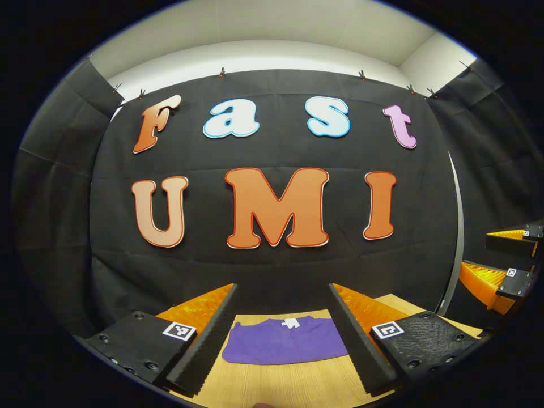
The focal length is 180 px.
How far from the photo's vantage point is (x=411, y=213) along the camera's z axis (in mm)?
630

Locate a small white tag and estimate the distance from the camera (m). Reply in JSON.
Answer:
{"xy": [290, 323], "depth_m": 0.595}

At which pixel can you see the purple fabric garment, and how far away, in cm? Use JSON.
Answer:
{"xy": [283, 347], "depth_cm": 41.7}

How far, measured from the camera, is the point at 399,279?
0.653 m

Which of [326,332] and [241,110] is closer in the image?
[326,332]

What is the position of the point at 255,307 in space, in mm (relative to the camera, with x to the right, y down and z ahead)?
(-80, 520, 683)

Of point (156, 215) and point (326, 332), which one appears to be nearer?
point (326, 332)

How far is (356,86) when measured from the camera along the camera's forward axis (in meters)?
0.644

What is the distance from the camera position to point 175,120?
67.0 cm

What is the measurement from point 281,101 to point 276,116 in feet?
0.303

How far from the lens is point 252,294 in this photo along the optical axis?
67.3 centimetres

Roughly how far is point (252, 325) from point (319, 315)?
306 millimetres

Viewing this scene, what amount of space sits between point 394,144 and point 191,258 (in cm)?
102.8

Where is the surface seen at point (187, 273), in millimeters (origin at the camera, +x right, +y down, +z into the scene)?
(-367, 331, 662)

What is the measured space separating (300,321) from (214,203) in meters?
0.651

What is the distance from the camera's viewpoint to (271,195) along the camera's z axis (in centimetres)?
63.4

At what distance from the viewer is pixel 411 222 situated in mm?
633

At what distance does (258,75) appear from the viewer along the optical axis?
2.183 ft

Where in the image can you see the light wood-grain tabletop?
[280,388]
